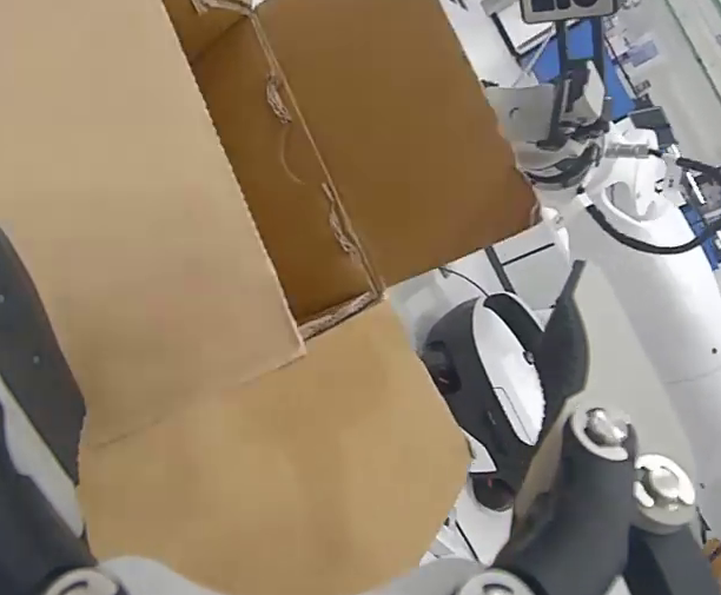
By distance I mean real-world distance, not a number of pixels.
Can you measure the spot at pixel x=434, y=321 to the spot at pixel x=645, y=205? 1.757 m.
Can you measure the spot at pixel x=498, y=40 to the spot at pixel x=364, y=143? 7.117 m.
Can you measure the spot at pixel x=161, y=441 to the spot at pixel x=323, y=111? 0.274 m.
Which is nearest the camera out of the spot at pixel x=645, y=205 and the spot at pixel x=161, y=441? The spot at pixel x=161, y=441.
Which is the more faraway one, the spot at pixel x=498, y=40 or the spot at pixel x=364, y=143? The spot at pixel x=498, y=40.
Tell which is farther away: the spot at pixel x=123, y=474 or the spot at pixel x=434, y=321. The spot at pixel x=434, y=321.
